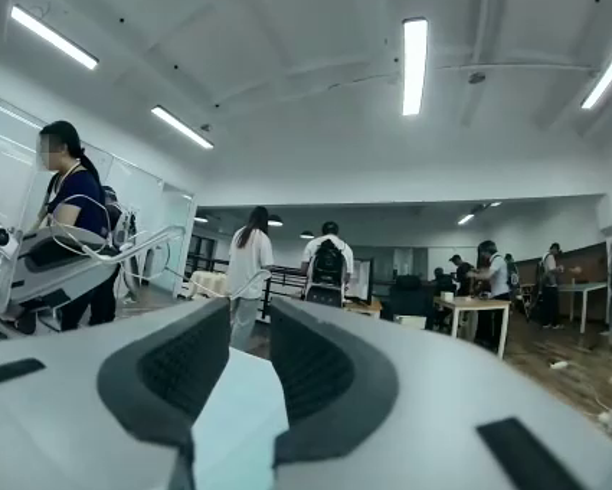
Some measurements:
Input: Is the surface at (278, 185) set back farther from the camera than the surface at (402, 180)? Yes or no?
Output: yes
Input: How distant is the surface at (278, 185) from the surface at (372, 116)?
Output: approx. 2.07 m
Input: How far does the camera sit from the surface at (323, 195)?
Output: approx. 3.73 m
Input: I'd like to know the distance between the surface at (235, 94) and the surface at (393, 172).
Output: approx. 2.94 m
Input: Please estimate how far the surface at (323, 195) lies from the surface at (402, 180).
Output: approx. 1.30 m
Input: Would you say the surface at (235, 94) or the surface at (153, 214) is farther from the camera?
Output: the surface at (153, 214)
